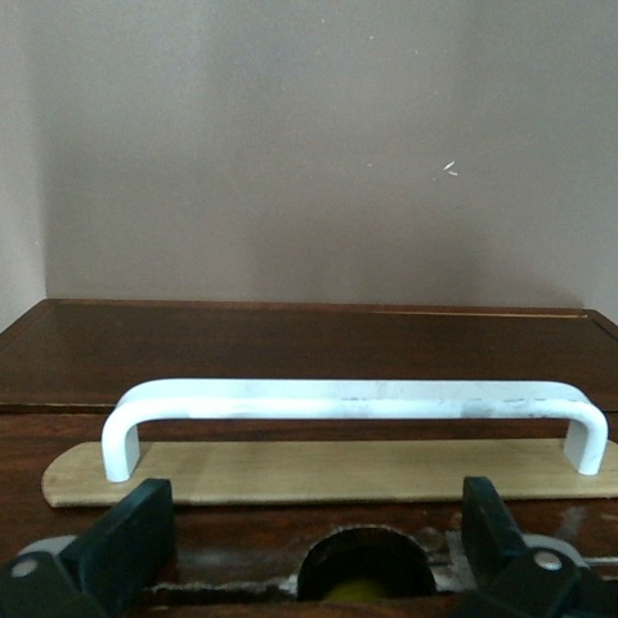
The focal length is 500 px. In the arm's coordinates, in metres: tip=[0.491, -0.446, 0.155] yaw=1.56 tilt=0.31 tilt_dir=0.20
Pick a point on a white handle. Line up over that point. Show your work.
White handle: at (433, 399)
Spot straight below the gripper: (315, 503)
Gap right in the image ≈ 0.039 m
Gap up in the image ≈ 0.033 m
Image right, in the arm's axes = (cos(yaw), sin(yaw)) = (cos(1.56), sin(1.56)) = (0.011, 1.000)
Image up, in the arm's axes = (-sin(yaw), cos(yaw)) = (-1.000, 0.011)
Move = gap right × image right + gap up × image up = 0.039 × (0.011, 1.000) + 0.033 × (-1.000, 0.011) = (-0.033, 0.039) m
New position = tip + move = (0.491, -0.446) + (-0.033, 0.039) = (0.458, -0.407) m
Distance to move = √((-0.033)² + 0.039²) = 0.051 m
Lined up before moving (within 0.02 m)? 0.051 ≥ 0.02, so no
